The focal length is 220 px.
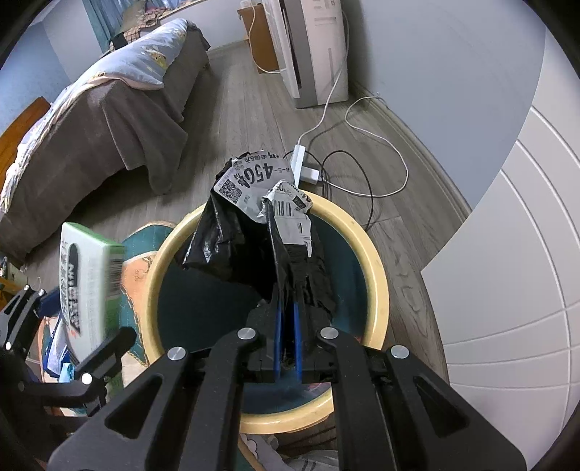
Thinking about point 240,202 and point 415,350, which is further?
point 415,350

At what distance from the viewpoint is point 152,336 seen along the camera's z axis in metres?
0.19

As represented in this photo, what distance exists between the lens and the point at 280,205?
12.6 cm

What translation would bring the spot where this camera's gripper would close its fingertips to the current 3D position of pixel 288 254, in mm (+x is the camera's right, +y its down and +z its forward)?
(0, -28, -12)

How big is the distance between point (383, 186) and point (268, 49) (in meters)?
1.16

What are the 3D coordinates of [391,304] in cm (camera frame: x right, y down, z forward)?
(21.3, 13.7, 40.5)

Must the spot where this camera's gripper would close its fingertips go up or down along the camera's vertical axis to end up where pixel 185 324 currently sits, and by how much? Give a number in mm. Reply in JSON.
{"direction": "down", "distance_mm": 70}

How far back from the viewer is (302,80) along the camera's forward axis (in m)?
0.70

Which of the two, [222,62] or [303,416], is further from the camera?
[222,62]

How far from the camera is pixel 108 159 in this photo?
0.55 m

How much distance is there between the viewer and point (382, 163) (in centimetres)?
58.7

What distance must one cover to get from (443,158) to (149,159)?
869 mm

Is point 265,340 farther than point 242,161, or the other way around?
point 242,161

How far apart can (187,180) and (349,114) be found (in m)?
0.65

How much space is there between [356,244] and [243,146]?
0.67 metres

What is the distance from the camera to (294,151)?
1.884 feet

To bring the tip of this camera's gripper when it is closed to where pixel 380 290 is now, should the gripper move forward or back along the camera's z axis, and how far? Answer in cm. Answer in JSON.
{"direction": "forward", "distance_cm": 4.6}

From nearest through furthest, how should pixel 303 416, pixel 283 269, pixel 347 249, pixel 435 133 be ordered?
1. pixel 283 269
2. pixel 303 416
3. pixel 347 249
4. pixel 435 133

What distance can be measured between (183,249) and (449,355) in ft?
1.62

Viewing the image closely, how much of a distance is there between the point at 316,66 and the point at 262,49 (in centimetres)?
66.5

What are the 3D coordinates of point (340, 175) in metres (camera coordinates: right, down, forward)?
(0.149, -0.172, 0.592)

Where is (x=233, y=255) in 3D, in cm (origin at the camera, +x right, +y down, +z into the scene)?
(-2.8, 1.0, 11.7)

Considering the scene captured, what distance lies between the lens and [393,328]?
38.0 cm

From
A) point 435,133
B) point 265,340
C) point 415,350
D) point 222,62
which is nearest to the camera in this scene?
point 265,340

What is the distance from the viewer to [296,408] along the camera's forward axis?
146 millimetres

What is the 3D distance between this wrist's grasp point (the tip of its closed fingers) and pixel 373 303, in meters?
0.09

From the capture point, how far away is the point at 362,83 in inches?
27.64
